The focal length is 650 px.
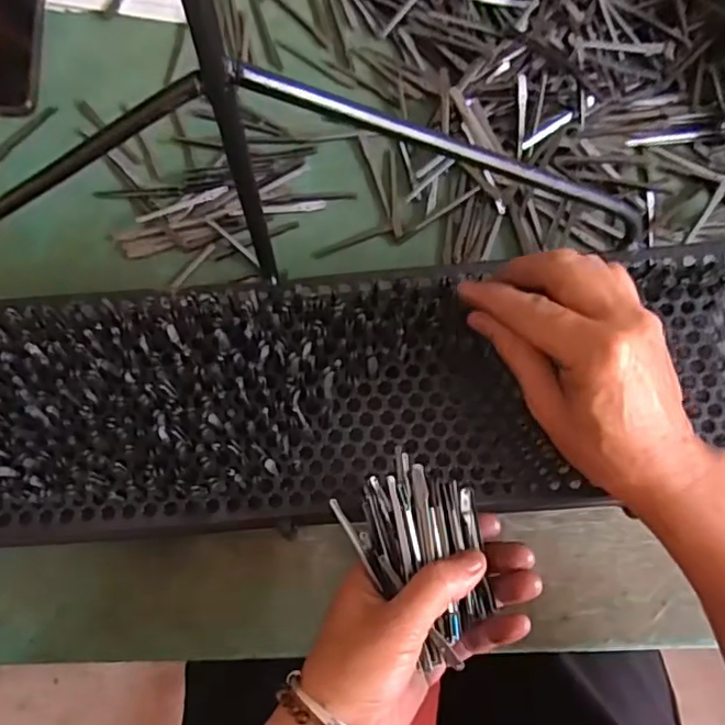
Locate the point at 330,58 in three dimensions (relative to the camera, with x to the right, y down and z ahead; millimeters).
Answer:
(-26, -214, 526)

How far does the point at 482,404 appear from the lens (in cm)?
37.2

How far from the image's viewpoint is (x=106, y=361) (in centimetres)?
36.3

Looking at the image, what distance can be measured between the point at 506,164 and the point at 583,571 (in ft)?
0.814

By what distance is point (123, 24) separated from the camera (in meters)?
0.534

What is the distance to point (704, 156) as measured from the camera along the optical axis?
503 mm

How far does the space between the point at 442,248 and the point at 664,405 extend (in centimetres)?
21.6

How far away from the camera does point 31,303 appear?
374 millimetres

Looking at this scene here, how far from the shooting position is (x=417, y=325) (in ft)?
1.256

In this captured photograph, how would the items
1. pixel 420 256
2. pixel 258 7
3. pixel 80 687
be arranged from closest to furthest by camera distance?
pixel 420 256
pixel 258 7
pixel 80 687

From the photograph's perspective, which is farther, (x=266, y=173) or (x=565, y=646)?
(x=266, y=173)

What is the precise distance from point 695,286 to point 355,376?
0.200 metres

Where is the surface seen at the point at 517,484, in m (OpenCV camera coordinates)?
(0.085, 0.070, 0.356)

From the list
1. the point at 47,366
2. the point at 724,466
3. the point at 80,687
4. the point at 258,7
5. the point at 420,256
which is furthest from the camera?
the point at 80,687

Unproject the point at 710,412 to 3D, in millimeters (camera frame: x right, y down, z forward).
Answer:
(193, 32, 377)

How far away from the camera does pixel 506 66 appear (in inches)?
20.28

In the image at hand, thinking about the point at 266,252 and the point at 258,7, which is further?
the point at 258,7

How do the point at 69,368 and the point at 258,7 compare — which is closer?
the point at 69,368

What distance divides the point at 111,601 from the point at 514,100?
0.434 metres

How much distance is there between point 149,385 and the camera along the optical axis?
0.356 m

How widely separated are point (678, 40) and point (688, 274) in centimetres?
21.2

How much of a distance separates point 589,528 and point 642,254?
0.168m

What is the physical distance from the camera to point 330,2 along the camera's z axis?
1.783 feet
